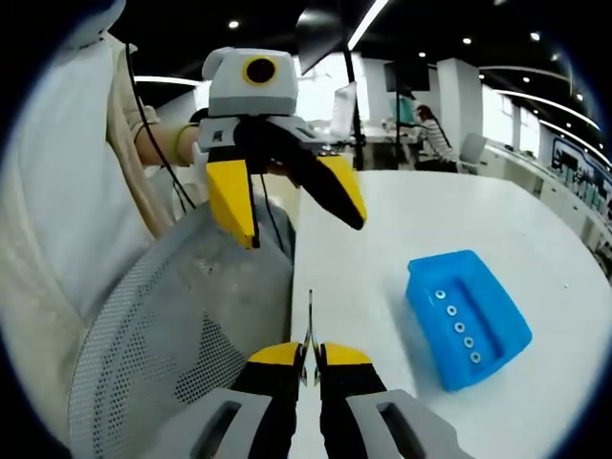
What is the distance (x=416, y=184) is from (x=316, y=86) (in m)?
3.929

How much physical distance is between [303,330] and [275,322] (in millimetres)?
44

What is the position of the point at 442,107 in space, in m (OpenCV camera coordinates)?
(2.628, -2.720, 2.618)

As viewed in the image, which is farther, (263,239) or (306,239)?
(306,239)

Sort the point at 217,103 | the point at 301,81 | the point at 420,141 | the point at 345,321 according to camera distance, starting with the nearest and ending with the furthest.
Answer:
the point at 217,103, the point at 345,321, the point at 420,141, the point at 301,81

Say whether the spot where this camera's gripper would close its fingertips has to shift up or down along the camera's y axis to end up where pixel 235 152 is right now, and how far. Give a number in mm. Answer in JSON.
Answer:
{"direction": "up", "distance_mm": 115}

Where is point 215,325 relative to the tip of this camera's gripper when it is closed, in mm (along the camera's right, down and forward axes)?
(-104, 24, 63)

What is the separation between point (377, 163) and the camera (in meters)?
2.479

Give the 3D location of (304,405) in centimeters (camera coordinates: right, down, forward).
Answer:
(-0.4, 16.0, 15.5)

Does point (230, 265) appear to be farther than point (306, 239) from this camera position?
No

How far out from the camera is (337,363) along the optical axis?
8.1 centimetres

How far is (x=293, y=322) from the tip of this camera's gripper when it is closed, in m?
0.124

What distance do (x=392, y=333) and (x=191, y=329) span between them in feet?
0.727

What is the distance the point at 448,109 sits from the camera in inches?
97.25

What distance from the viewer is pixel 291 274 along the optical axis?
32.3 centimetres

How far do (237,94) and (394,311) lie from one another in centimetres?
28.8

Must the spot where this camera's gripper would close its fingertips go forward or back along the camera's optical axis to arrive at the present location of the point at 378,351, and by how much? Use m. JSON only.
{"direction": "forward", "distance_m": 0.071}

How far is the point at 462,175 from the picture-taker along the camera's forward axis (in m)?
0.663

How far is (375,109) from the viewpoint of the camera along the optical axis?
3.342 m

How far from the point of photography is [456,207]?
0.436 meters

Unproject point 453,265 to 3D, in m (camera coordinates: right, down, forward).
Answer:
(0.210, 0.029, 0.238)

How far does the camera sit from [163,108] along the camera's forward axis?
262.3 cm

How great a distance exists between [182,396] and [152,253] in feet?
0.446

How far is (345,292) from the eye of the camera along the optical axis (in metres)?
0.274

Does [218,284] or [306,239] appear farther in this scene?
[306,239]

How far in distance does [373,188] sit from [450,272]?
383 mm

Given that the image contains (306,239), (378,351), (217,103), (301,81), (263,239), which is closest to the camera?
(217,103)
